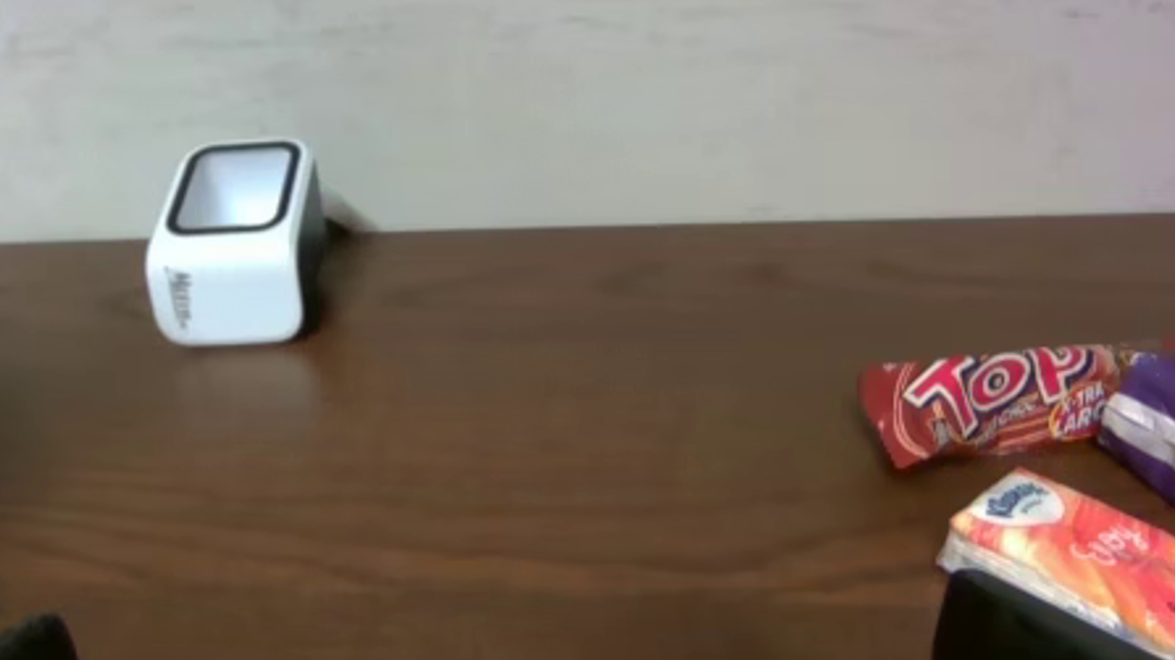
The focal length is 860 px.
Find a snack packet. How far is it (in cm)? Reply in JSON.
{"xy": [989, 403], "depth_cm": 34.9}
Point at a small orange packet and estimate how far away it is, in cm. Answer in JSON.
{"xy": [1042, 535], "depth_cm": 28.5}
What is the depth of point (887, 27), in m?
0.515
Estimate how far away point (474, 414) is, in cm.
42.6
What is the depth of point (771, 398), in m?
0.419
